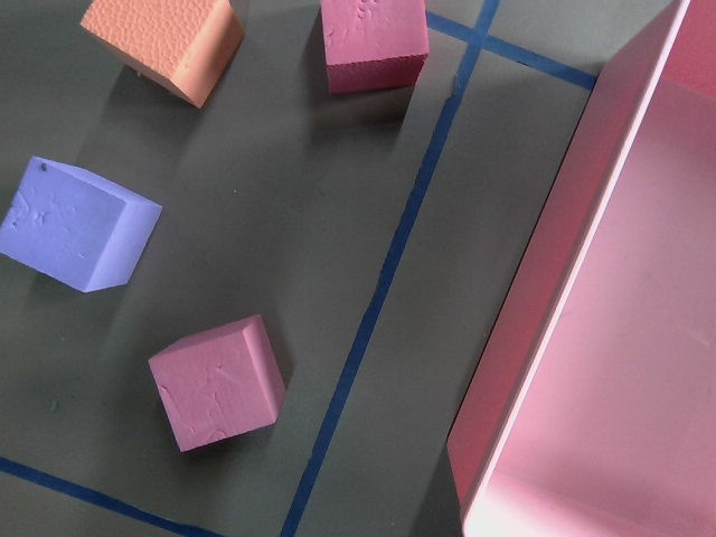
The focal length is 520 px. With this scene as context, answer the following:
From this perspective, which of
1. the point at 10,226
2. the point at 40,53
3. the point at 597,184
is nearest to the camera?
the point at 597,184

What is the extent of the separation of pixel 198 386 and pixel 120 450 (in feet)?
0.364

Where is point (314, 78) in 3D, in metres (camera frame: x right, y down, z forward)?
(-0.030, -0.129, 0.354)

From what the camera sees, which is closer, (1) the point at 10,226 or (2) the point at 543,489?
(1) the point at 10,226

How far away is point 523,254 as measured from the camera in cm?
36.3

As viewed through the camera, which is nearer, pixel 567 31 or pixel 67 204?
pixel 67 204

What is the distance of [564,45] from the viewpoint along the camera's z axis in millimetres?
356

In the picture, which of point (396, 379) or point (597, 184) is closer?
point (597, 184)

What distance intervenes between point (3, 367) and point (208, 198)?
18.6 cm

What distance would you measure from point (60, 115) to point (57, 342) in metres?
0.156

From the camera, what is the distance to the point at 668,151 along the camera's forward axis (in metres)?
0.359

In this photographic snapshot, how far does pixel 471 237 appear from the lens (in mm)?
361

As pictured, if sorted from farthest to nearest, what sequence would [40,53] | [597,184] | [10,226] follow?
[40,53] > [10,226] > [597,184]

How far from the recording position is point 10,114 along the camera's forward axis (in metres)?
0.351

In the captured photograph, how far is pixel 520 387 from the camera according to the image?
0.266m

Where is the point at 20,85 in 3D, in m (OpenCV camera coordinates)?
(-0.230, -0.123, 0.350)

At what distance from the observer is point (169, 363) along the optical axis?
0.304 metres

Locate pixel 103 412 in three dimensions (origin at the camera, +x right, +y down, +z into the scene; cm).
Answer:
(-18.0, 10.2, 36.3)

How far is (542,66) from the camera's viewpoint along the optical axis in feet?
1.170

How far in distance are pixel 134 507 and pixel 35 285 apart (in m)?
0.171

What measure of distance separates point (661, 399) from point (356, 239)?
245mm

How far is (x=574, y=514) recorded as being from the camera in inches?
13.89

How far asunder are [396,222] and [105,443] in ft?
0.843
